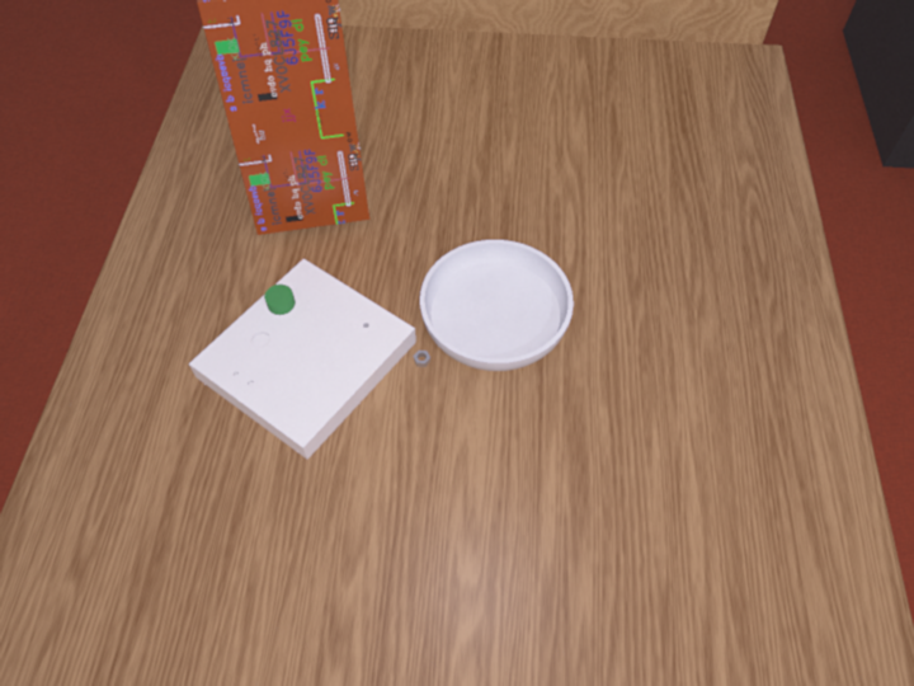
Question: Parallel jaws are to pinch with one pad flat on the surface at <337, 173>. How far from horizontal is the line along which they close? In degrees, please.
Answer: approx. 15 deg

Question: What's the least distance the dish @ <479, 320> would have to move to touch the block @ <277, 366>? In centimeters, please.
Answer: approx. 1 centimetre

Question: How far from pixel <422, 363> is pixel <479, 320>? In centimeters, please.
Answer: approx. 7 centimetres

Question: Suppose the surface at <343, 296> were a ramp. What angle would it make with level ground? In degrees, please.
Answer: approx. 0 deg

